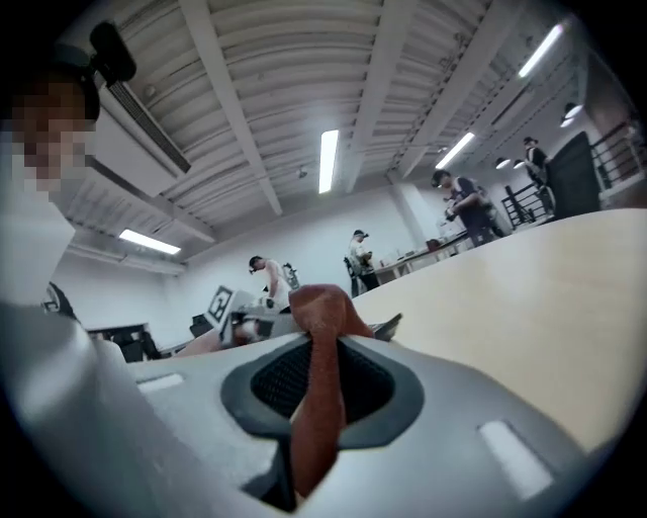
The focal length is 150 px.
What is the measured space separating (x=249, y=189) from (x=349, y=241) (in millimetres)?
2399

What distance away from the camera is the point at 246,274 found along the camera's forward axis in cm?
327.6

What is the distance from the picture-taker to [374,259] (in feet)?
11.119

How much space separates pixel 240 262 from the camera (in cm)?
330.9

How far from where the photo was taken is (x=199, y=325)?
2.360 metres

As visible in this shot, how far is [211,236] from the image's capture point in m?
3.158

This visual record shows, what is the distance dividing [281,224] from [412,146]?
328.6 cm

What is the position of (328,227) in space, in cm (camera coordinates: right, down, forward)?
(7.0, -74.8, 348.9)

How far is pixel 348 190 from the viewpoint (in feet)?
11.485

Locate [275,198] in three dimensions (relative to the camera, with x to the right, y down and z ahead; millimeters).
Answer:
(-1014, -1241, 2923)

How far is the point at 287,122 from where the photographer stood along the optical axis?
5.497 feet

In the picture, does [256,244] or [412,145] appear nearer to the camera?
[412,145]

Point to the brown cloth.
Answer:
(322, 303)

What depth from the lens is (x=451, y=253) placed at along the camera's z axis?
321.0 cm

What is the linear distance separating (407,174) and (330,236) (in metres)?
2.730

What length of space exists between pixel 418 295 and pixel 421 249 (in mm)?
2666

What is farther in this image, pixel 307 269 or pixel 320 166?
pixel 307 269
